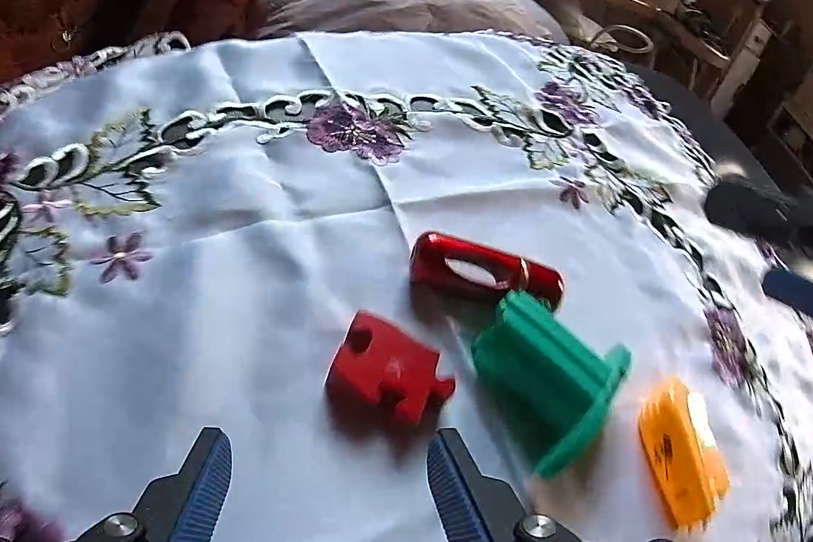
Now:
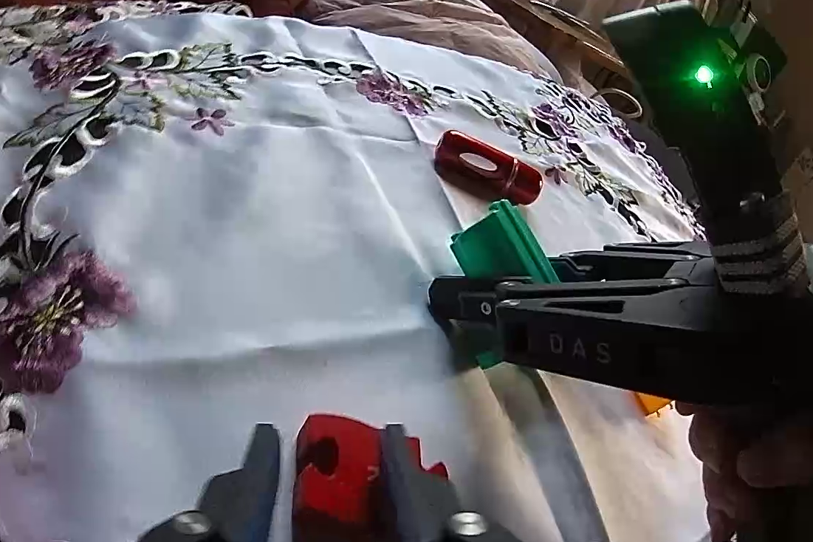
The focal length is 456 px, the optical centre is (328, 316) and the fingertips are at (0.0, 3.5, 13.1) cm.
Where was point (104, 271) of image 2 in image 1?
[39, 524]
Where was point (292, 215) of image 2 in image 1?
[231, 393]
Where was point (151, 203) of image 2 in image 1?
[68, 418]
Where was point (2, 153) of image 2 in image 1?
out of view
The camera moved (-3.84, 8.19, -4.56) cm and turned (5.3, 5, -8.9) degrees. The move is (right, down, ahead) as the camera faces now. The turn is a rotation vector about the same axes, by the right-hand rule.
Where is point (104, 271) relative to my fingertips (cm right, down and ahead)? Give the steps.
Same point in image 1: (39, 524)
Lens distortion: too large to triangulate
Estimated depth: about 15.4 cm
Right of the camera: about -8.3 cm
Down from the camera: about -1.7 cm
From the fingertips = (right, down, depth) - fingertips = (-8.3, -1.7, 15.4) - (0.0, 3.5, 13.1) = (-8.3, -5.2, 2.3) cm
Between the fingers? no
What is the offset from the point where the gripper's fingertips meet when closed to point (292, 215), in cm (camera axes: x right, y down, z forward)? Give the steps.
Same point in image 1: (231, 393)
Lens distortion: small
Corrected for the turn = (231, 393) rotated by (-5.3, -5, 8.9) degrees = (172, 420)
Parallax in y = 420 - 215 = 205 px
Pixels from centre = 420 - 316 = 104 px
Depth = (focal length * move down - pixels from centre * move ahead) / parallax = (456 * 8.19 - 104 * (-4.56)) / 205 = (3734.64 - (-474.24)) / 205 = 4208.88 / 205 = 20.5 cm
Right of the camera = (x - centre x) * depth / focal length = (292 - 328) * 20.5 / 456 = -1.6 cm
Down from the camera = (y - centre y) * depth / focal length = (215 - 316) * 20.5 / 456 = -4.5 cm
From the fingertips = (right, down, depth) - fingertips = (-1.6, -4.5, 20.5) - (0.0, 3.5, 13.1) = (-1.6, -8.0, 7.4) cm
Between the fingers? no
